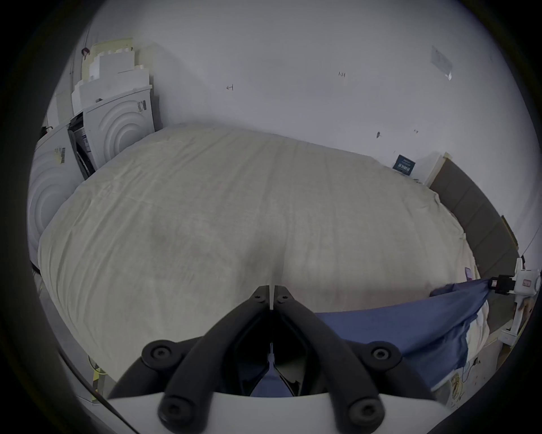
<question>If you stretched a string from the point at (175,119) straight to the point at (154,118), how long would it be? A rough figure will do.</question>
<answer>around 9 in</answer>
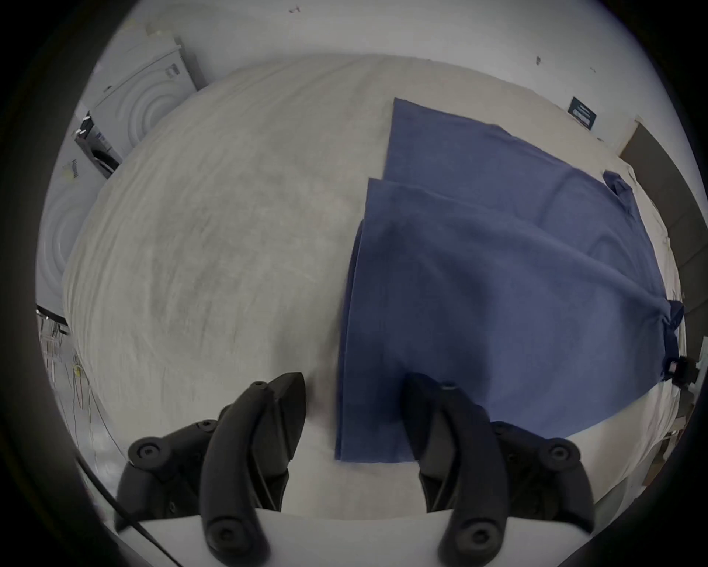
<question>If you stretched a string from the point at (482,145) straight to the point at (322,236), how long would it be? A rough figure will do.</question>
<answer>around 8 in</answer>
